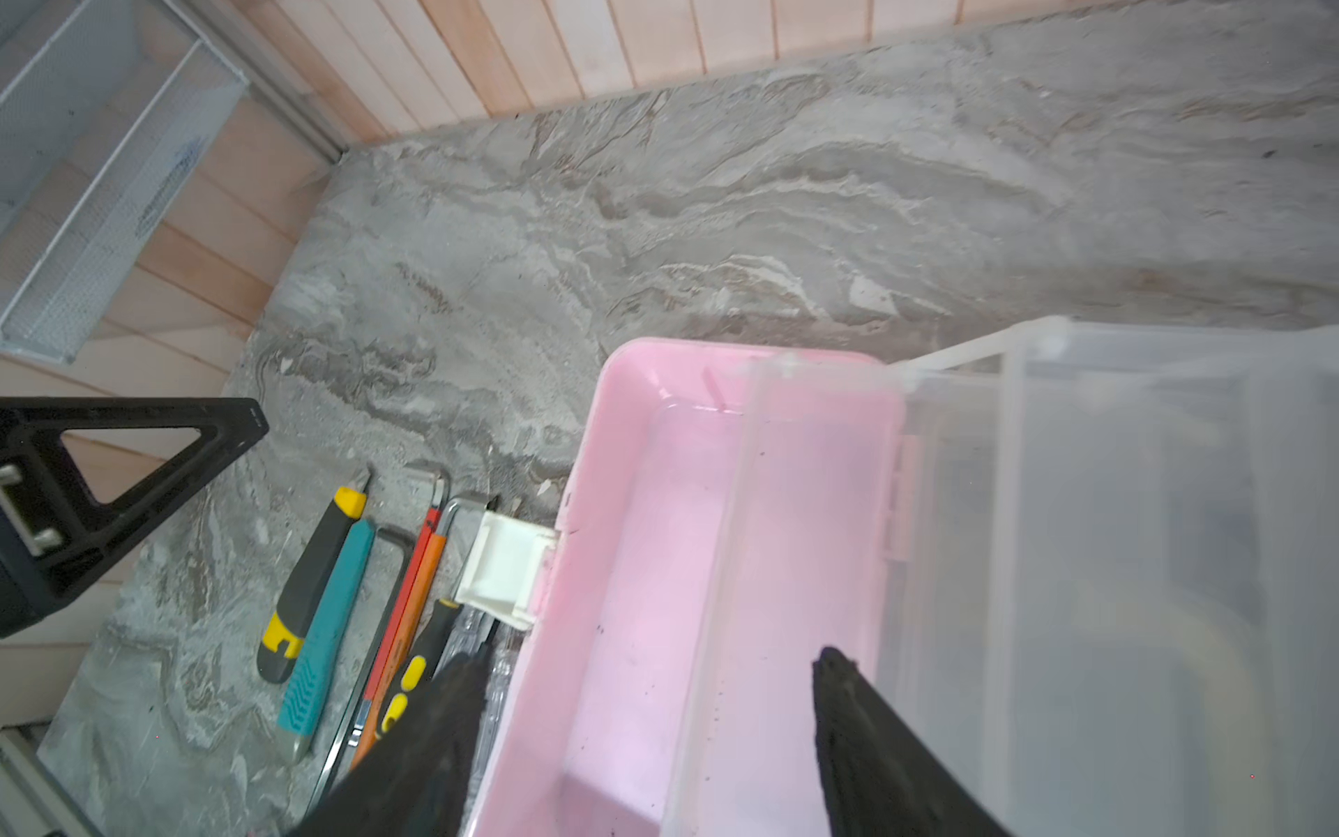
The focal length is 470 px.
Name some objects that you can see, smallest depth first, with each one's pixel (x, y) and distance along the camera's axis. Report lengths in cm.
- pink plastic box: [669, 579]; 28.2 cm
- yellow black utility knife: [282, 639]; 36.4 cm

